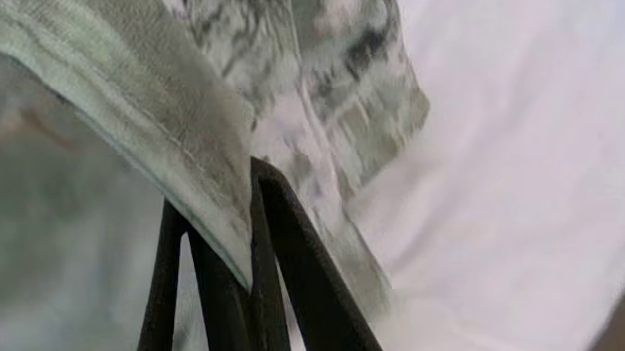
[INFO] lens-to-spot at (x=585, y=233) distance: 0.45 meters.
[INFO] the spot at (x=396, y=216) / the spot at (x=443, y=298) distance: 0.06 meters.
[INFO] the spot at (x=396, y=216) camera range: 0.40 meters.
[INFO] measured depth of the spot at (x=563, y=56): 0.46 meters.
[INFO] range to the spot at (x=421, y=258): 0.41 meters.
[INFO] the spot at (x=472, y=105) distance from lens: 0.42 meters.
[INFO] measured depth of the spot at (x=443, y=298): 0.42 meters.
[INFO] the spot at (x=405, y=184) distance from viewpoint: 0.41 meters.
